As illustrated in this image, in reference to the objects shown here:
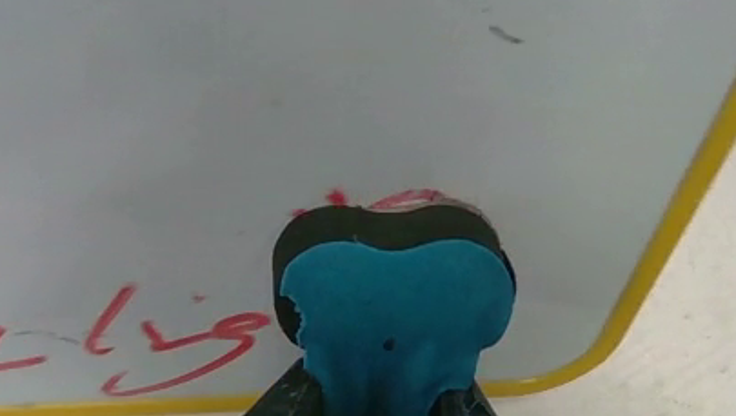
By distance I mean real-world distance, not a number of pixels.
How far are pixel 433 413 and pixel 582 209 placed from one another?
45mm

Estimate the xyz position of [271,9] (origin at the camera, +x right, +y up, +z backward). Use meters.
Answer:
(-0.013, 0.026, -0.110)

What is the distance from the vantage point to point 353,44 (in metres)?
0.114

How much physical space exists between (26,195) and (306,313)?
0.049 m

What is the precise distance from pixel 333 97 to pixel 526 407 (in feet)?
0.380

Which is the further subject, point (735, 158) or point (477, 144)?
point (735, 158)

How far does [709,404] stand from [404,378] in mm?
129

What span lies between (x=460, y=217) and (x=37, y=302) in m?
0.080

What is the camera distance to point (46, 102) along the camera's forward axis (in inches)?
4.60

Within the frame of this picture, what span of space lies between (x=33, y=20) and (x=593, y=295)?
0.111 meters

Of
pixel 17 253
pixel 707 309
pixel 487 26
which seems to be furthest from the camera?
pixel 707 309

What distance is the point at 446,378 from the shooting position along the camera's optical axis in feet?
0.412

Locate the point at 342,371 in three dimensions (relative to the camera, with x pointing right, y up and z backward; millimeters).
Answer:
(-4, -26, -125)

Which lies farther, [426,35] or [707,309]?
[707,309]

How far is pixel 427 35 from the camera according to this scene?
0.114 m

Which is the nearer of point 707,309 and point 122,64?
point 122,64

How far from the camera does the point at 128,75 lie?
0.377 feet

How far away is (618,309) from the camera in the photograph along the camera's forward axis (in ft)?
0.534

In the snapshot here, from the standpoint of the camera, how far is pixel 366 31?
11.3 centimetres

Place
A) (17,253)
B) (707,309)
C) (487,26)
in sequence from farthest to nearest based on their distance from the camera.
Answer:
1. (707,309)
2. (17,253)
3. (487,26)

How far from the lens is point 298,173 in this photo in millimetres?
129

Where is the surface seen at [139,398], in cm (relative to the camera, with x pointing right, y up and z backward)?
(-5.0, -4.2, -17.3)

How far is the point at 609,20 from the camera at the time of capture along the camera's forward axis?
0.114 m
